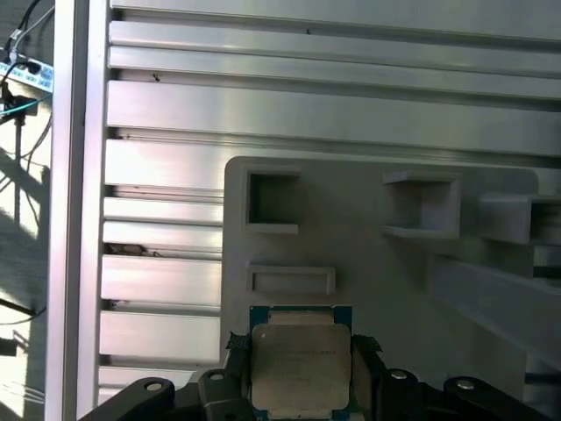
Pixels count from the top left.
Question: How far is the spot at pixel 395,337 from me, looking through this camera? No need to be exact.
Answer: 24 centimetres, roughly.

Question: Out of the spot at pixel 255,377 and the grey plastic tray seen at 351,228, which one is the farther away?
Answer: Looks like the grey plastic tray seen at 351,228.

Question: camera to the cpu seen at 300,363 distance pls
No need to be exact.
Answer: Estimated at 15 centimetres.

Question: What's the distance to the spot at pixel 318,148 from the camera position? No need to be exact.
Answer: Depth: 24 centimetres.

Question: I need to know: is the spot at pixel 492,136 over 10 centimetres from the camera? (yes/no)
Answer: yes

